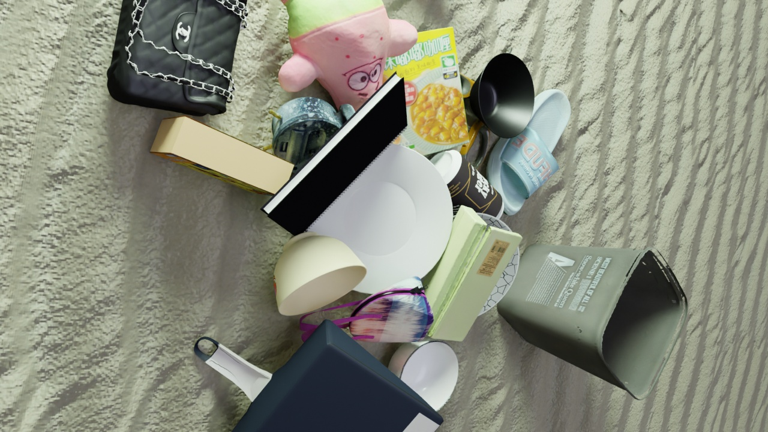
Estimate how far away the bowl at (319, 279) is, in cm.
68.7
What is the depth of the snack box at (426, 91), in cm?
77.8
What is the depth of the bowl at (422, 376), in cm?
82.4
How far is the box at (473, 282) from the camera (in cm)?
79.7
